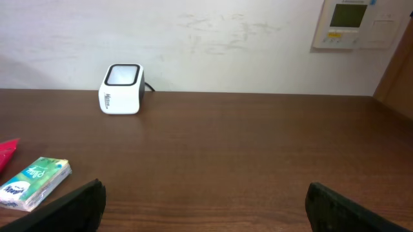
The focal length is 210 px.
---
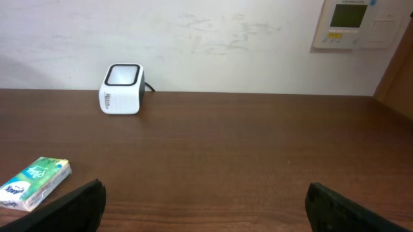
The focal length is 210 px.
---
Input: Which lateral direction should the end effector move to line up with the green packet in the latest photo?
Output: left
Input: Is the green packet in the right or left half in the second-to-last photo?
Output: left
